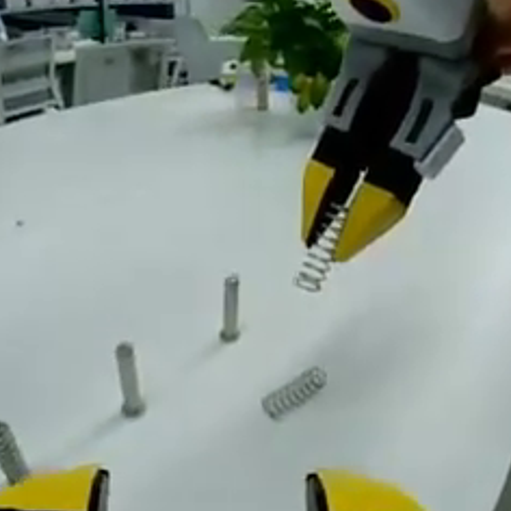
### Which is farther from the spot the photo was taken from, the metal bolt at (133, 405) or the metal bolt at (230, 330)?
metal bolt at (230, 330)

